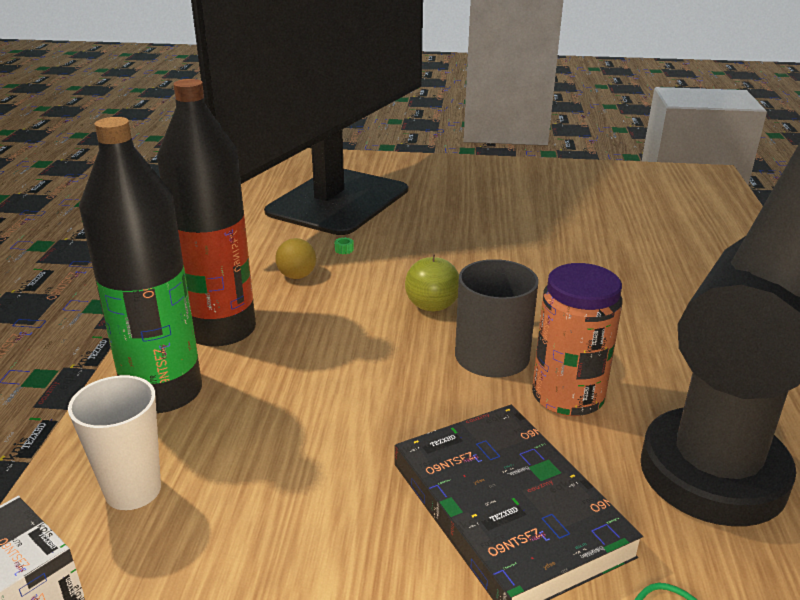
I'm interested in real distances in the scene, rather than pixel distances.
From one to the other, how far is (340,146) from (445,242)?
0.26 meters

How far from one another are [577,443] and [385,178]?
0.71 meters

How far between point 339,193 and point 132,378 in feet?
2.21

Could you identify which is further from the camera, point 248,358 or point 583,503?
point 248,358

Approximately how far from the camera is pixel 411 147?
11.746 ft

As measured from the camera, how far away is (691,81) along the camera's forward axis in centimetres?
451.2

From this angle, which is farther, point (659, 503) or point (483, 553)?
point (659, 503)

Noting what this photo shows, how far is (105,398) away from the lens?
0.73 metres

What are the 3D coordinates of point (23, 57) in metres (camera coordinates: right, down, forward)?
(-2.336, -1.504, 4.886)

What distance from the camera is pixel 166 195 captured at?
0.77 meters

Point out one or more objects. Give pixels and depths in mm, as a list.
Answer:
- bottle (208, 218): 877 mm
- gear (344, 245): 1164 mm

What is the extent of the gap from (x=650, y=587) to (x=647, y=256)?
61.6 centimetres

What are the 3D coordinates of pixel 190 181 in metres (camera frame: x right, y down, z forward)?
(-0.227, -0.128, 0.852)

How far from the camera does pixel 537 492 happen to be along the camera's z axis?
0.72m

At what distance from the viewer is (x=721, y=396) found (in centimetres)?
68.9

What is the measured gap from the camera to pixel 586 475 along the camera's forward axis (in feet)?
2.55

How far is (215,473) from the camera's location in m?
0.78

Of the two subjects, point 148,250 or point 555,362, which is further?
point 555,362
